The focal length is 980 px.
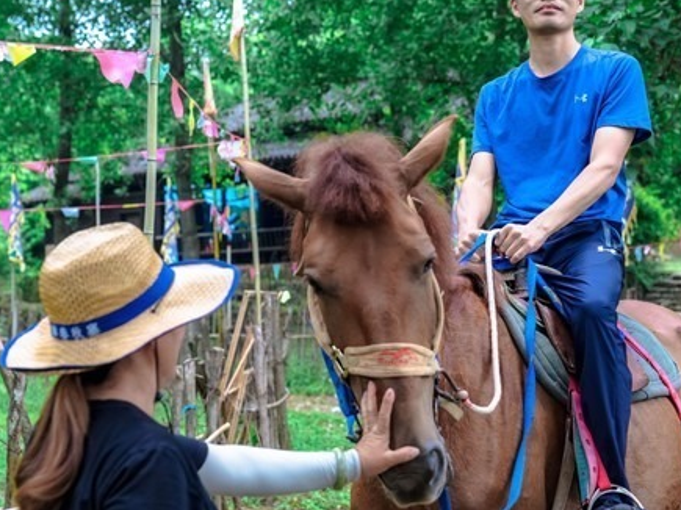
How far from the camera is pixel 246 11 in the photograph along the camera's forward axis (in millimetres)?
15337

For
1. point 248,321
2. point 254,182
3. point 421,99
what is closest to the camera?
point 254,182

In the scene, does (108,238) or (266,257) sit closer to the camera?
(108,238)

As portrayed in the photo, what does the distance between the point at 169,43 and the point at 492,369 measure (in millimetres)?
16207

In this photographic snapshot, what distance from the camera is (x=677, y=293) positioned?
24.0 m

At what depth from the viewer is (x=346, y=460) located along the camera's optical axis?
220 cm

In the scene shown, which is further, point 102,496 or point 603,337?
point 603,337

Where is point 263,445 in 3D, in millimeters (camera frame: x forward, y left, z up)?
(7646, 586, -1461)

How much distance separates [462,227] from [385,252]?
1.08 metres

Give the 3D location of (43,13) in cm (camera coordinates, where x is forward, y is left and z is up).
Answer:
(1955, 582, 475)

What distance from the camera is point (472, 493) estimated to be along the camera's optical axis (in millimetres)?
2831

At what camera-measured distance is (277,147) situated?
21014 millimetres

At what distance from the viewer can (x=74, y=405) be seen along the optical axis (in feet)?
6.14

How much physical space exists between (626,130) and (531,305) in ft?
2.38

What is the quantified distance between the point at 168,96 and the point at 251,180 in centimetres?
1636

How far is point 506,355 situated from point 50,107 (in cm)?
2018

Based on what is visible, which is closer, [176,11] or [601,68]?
[601,68]

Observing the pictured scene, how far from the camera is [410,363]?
2459 mm

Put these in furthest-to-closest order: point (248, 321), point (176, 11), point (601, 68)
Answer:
point (176, 11) → point (248, 321) → point (601, 68)

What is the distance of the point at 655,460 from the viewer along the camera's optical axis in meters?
3.39

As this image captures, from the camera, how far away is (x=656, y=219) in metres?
25.4

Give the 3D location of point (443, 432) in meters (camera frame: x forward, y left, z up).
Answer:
(2.83, -0.30, -0.51)

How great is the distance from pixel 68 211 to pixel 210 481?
1555cm
